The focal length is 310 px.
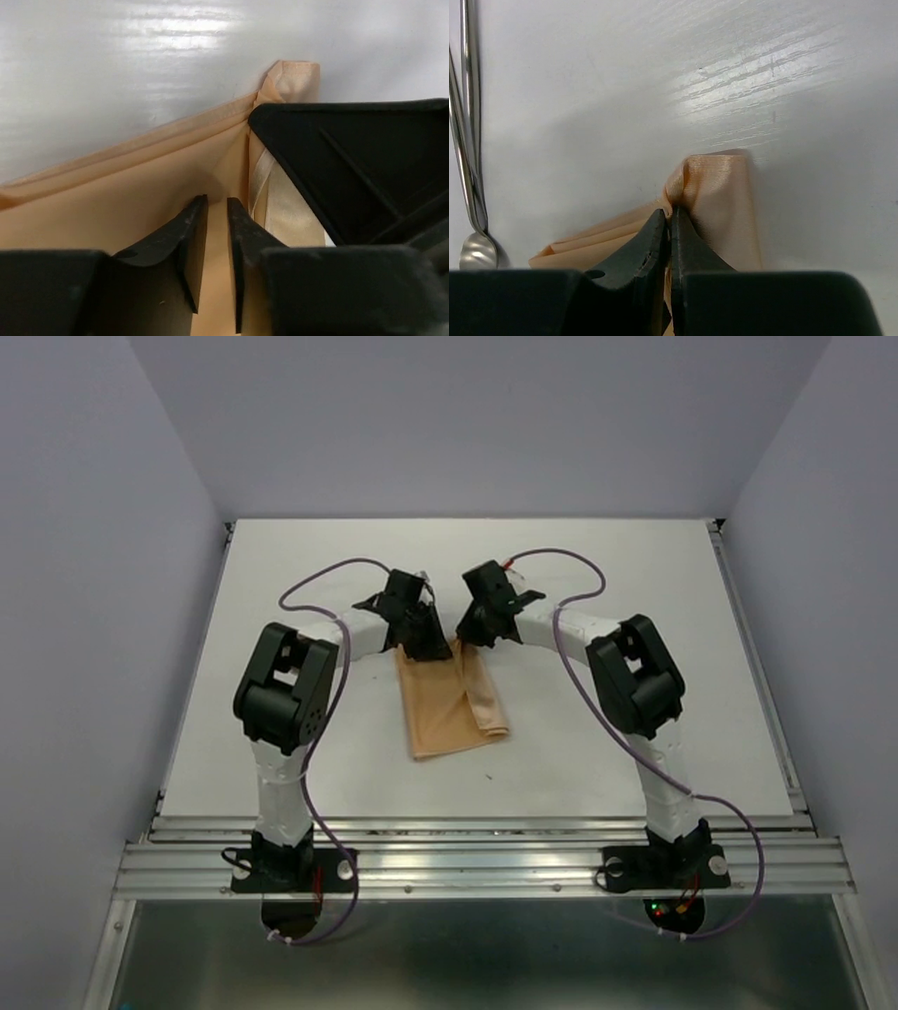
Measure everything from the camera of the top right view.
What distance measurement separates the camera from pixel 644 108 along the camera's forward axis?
14.2 centimetres

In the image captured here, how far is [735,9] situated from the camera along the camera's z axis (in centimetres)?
11.0

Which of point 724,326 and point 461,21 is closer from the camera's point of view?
point 724,326

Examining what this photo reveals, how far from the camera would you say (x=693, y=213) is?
0.460 feet

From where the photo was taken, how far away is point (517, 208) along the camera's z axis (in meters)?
0.226

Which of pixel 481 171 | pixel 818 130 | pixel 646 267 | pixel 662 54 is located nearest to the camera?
pixel 646 267

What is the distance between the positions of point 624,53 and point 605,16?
1.8 cm

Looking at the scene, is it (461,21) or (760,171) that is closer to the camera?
(760,171)

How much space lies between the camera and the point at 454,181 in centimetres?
26.0

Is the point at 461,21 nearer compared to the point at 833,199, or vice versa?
the point at 833,199

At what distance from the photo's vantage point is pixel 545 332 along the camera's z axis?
0.099ft

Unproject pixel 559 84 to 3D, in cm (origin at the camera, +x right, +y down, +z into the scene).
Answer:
(-5.9, -4.3, 16.4)

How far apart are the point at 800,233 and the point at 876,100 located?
0.057 meters

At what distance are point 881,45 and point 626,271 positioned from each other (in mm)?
98

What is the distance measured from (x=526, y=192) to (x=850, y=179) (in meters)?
0.194

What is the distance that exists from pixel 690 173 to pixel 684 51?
0.050 m

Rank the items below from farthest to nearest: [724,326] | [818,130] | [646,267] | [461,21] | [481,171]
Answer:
[481,171] > [461,21] > [818,130] > [646,267] > [724,326]

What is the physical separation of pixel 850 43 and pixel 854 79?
11 millimetres

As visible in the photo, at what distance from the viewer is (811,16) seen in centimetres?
9.9

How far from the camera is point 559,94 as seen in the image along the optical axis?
6.55 inches

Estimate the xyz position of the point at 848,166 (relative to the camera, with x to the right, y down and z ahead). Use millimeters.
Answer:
(61, -1, 108)

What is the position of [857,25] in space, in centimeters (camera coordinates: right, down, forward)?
(5.6, -4.3, 9.4)

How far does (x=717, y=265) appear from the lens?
81mm
